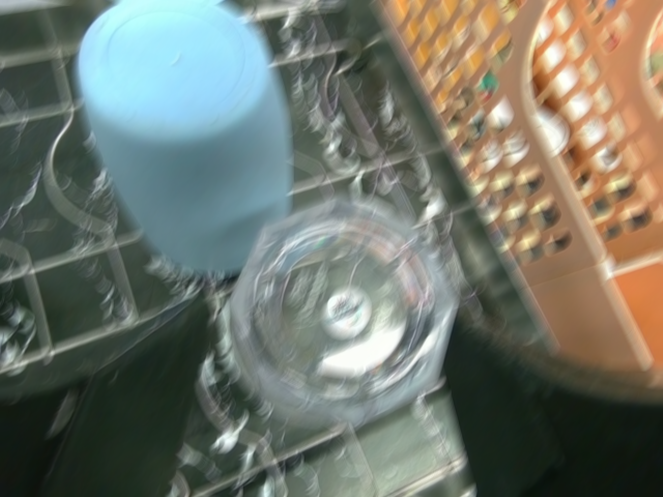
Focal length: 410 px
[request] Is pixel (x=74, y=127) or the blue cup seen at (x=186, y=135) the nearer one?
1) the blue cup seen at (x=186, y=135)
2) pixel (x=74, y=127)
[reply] 1
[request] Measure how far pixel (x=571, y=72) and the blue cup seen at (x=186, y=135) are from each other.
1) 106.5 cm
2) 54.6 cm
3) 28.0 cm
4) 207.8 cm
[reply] 3
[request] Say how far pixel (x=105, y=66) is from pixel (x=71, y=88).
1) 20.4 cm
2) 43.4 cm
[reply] 1
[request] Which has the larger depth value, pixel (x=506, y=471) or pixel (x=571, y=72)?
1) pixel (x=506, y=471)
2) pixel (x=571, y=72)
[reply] 2
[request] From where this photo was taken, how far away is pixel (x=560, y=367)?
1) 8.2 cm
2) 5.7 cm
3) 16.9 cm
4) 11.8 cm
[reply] 1
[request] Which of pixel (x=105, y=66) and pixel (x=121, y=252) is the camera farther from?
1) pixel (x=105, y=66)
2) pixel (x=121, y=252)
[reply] 2
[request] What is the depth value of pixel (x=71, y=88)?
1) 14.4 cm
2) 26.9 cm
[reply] 2
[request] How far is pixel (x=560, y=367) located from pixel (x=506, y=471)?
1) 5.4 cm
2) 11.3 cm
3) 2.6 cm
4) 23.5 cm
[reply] 3
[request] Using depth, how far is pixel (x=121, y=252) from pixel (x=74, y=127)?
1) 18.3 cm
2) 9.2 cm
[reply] 2
